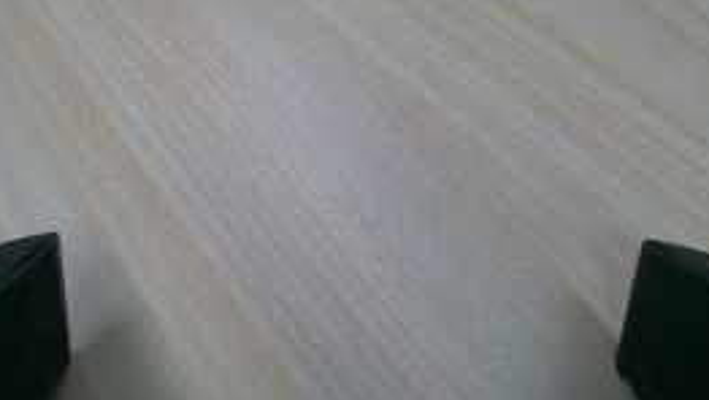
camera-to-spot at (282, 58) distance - 127 mm
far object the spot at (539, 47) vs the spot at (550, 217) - the spot at (539, 47)
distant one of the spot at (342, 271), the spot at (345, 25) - the spot at (345, 25)
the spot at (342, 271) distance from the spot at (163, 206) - 36 mm
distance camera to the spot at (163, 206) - 108 mm
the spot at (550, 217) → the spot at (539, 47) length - 42 mm
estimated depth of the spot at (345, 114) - 122 mm
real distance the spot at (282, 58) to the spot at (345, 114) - 20 mm
